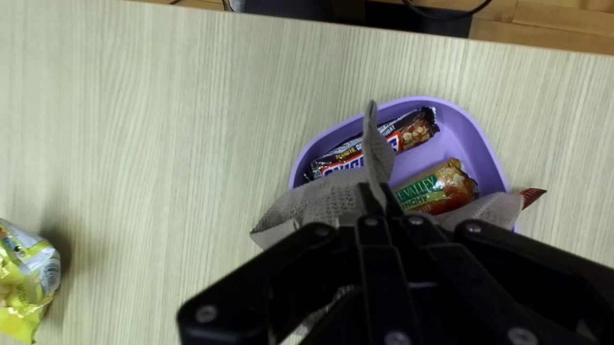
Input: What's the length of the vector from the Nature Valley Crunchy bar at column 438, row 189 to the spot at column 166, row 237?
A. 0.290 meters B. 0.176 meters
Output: A.
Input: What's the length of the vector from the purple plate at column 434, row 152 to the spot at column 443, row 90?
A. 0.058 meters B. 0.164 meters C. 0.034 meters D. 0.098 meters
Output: A.
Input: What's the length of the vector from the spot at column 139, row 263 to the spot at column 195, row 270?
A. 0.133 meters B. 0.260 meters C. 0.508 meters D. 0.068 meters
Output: D.
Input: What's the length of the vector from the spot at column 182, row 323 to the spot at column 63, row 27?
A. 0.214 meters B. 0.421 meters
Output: B.
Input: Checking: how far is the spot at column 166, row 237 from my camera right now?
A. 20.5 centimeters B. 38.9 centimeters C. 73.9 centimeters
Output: B.
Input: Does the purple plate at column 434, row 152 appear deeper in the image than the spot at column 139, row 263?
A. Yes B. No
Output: B.
